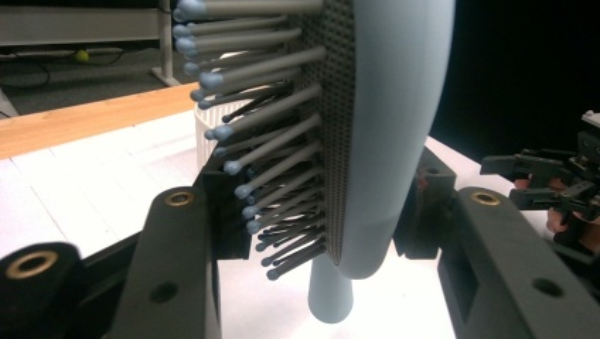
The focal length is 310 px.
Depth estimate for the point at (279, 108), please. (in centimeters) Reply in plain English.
Measured from the camera, the point at (279, 108) is 6.9 cm away.
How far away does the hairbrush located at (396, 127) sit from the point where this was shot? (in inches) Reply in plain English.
Seen from the camera, the hairbrush located at (396, 127) lies at a depth of 2.4 in.
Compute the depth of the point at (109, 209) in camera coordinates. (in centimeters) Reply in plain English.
The point at (109, 209) appears at a camera distance of 28.4 cm.
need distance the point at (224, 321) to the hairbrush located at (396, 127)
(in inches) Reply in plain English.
The straight-line distance between the point at (224, 321) and the hairbrush located at (396, 127) is 9.0 in.
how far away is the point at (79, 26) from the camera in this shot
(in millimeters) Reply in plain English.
In this image, the depth of the point at (79, 26) is roughly 1384 mm.
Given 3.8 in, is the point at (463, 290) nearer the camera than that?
yes
